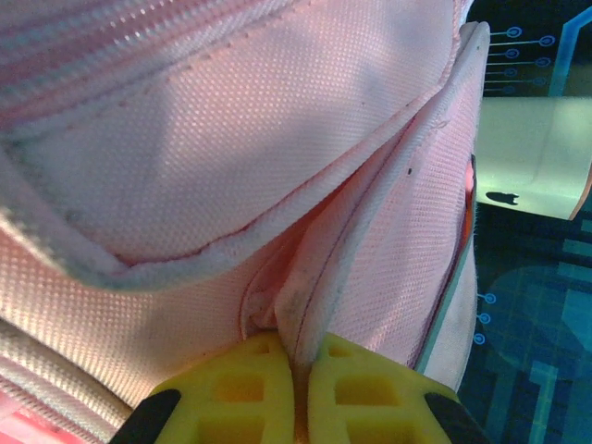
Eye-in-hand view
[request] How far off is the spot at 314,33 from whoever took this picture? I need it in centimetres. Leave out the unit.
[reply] 7.2
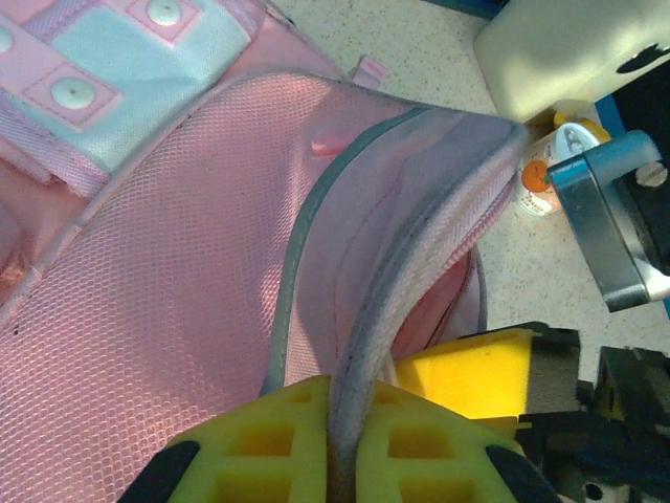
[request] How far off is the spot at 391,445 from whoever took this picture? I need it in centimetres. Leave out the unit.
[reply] 7.0
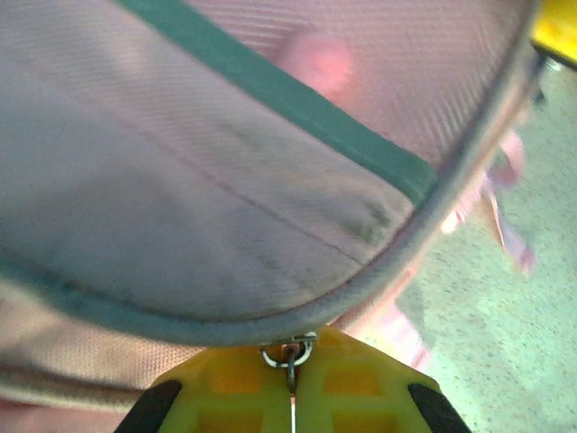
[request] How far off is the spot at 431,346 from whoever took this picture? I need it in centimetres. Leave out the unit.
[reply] 29.8
